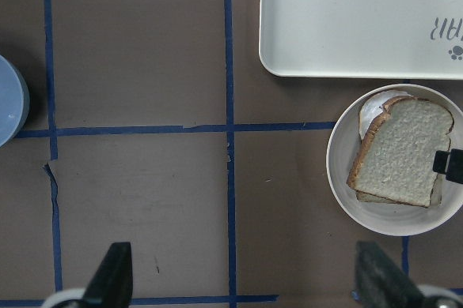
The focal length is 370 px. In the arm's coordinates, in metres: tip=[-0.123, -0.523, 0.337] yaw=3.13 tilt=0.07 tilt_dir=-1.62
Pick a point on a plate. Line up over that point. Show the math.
Plate: pixel (386, 219)
Where the gripper would land: (220, 152)
Gap right in the picture ≈ 0.226 m
Gap up in the picture ≈ -0.092 m
Picture right, in the arm's axes = (cos(yaw), sin(yaw)) = (cos(3.13), sin(3.13)) = (-1.000, 0.012)
Picture up, in the arm's axes = (-sin(yaw), cos(yaw)) = (-0.012, -1.000)
Move = gap right × picture right + gap up × picture up = 0.226 × (-1.000, 0.012) + (-0.092) × (-0.012, -1.000) = (-0.225, 0.095) m
Goal = tip + move = (-0.123, -0.523) + (-0.225, 0.095) = (-0.348, -0.428) m
Distance to move = √((-0.225)² + 0.095²) = 0.244 m
Lined up to begin with (within 0.02 m)? 0.244 ≥ 0.02, so no
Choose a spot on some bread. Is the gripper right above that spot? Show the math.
Bread: pixel (393, 162)
Where the gripper would land: (220, 152)
Gap right in the picture ≈ 0.220 m
Gap up in the picture ≈ -0.009 m
Picture right, in the arm's axes = (cos(yaw), sin(yaw)) = (cos(3.13), sin(3.13)) = (-1.000, 0.012)
Picture up, in the arm's axes = (-sin(yaw), cos(yaw)) = (-0.012, -1.000)
Move = gap right × picture right + gap up × picture up = 0.220 × (-1.000, 0.012) + (-0.009) × (-0.012, -1.000) = (-0.220, 0.012) m
Goal = tip + move = (-0.123, -0.523) + (-0.220, 0.012) = (-0.343, -0.511) m
Distance to move = √((-0.220)² + 0.012²) = 0.220 m
Lined up (within 0.02 m)? 0.220 ≥ 0.02, so no
